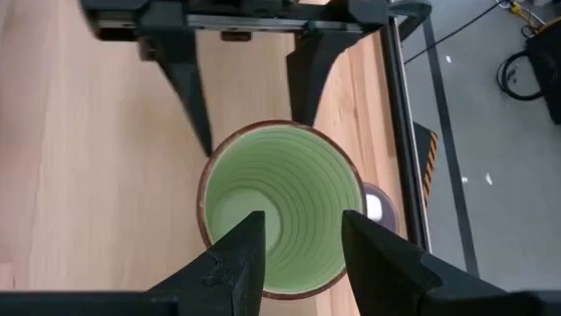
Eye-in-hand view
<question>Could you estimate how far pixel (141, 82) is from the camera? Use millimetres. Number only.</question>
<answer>261</answer>
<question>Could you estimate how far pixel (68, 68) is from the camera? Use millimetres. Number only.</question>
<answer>245</answer>
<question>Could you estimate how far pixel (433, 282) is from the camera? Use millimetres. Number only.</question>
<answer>61</answer>
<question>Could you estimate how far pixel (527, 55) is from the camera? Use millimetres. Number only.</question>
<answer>1980</answer>
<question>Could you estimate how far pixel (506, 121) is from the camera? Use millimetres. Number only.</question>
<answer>1914</answer>
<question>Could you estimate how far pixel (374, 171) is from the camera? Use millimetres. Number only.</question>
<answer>490</answer>
